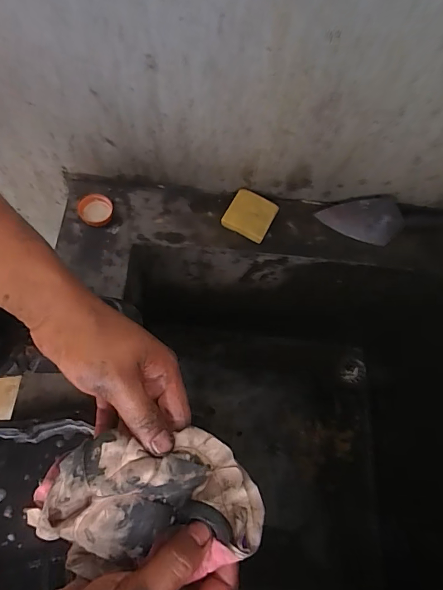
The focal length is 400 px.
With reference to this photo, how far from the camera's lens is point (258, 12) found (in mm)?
409

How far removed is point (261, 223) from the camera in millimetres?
650

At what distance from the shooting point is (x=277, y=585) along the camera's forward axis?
0.859 m

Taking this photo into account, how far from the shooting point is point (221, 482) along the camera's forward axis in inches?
11.36

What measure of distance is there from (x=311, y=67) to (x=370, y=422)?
864 mm

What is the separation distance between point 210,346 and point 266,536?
1.578 ft

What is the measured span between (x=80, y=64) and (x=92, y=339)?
389mm

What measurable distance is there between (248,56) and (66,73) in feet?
0.748

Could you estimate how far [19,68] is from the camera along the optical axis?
49.3cm

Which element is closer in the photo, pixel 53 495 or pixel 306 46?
pixel 53 495

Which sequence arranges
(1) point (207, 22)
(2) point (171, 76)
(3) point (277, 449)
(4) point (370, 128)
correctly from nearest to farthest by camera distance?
1. (1) point (207, 22)
2. (2) point (171, 76)
3. (4) point (370, 128)
4. (3) point (277, 449)

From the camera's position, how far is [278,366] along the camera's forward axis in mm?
1126

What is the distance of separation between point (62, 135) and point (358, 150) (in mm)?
442

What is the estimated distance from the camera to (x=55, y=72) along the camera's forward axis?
19.42 inches

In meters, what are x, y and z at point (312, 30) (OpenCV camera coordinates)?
(0.096, -0.281, 0.421)

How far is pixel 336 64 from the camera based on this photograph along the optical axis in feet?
1.486

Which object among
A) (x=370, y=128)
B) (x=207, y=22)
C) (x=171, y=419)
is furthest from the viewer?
(x=370, y=128)

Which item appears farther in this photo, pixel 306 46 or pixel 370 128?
pixel 370 128

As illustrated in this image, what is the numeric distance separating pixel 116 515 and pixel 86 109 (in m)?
0.504

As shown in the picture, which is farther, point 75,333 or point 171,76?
point 171,76

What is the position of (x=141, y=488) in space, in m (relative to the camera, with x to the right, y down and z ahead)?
(-0.054, 0.131, 0.267)

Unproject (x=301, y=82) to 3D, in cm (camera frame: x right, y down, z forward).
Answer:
(9.6, -25.6, 47.7)

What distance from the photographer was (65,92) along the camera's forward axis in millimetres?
520
